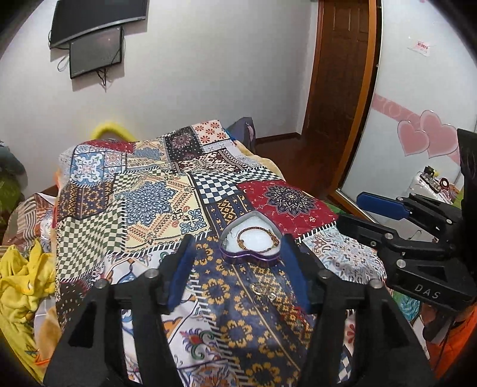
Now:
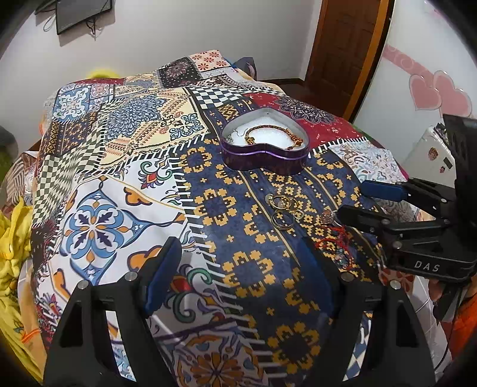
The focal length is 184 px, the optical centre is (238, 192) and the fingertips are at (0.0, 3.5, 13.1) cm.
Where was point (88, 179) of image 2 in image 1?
[119, 262]
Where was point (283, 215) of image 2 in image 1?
[261, 298]
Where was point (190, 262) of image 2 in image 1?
[200, 326]
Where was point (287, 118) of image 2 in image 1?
[270, 220]
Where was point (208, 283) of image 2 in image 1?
[211, 338]
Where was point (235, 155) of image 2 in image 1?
[229, 257]
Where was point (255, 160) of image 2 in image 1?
[243, 259]
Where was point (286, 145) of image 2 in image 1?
[267, 245]
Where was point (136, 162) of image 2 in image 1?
[156, 252]
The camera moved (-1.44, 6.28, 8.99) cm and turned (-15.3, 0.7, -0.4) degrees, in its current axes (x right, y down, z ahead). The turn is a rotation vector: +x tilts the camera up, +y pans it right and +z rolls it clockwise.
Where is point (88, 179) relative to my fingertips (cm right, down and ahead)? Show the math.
In image 1: (119, 262)
Lens distortion: too large to triangulate
Depth ≈ 17.0 cm
Right of the camera ≈ -18.6 cm
Down from the camera ≈ -1.5 cm
Offset = (right, down, depth) - fingertips = (-18.6, -1.5, 17.0) - (0.0, 3.5, 13.1) = (-18.6, -5.0, 3.9) cm
Would the fingertips close on that exact spot? no
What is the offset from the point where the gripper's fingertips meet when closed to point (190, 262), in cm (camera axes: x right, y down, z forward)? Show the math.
In image 1: (200, 326)
Lens distortion: too large to triangulate
Depth ≈ 12.9 cm
Right of the camera ≈ -3.6 cm
Down from the camera ≈ 5.3 cm
Offset = (right, down, depth) - fingertips = (-3.6, 5.3, 12.9) - (0.0, 3.5, 13.1) = (-3.6, 1.8, -0.2) cm
Would the fingertips close on that exact spot? maybe
